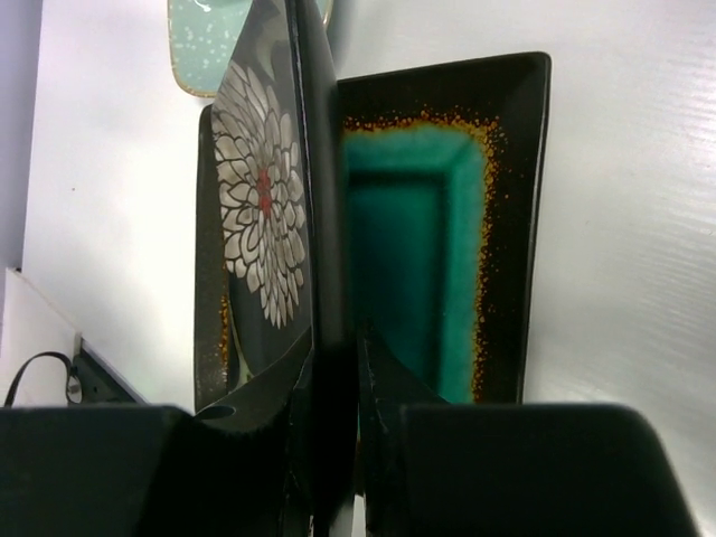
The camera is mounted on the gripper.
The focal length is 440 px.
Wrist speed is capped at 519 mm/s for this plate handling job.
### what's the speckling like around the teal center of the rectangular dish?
There are orange-gold speckles along the border between the teal center and the dark rim.

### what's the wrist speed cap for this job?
The wrist speed cap is 519 mm/s.

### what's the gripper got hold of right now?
a black plate with a flower design

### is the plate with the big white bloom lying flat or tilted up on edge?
tilted up on edge

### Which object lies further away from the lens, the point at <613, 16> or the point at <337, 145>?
The point at <613, 16>

